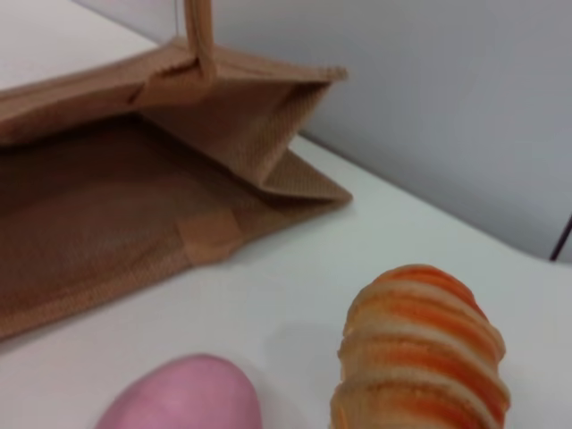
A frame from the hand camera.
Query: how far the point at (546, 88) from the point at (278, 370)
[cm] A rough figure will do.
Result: The distance from the point at (546, 88) to the point at (278, 370) is 23cm.
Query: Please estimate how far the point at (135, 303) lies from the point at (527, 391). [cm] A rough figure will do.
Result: The point at (527, 391) lies at a distance from the point at (135, 303) of about 21cm.
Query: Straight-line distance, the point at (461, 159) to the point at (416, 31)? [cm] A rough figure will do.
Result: The distance of the point at (461, 159) from the point at (416, 31) is about 10cm.
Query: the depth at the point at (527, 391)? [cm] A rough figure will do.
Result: From the look of it, the point at (527, 391) is 27cm from the camera.
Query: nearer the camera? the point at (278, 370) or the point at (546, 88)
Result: Measured from the camera, the closer of the point at (278, 370) and the point at (546, 88) is the point at (278, 370).
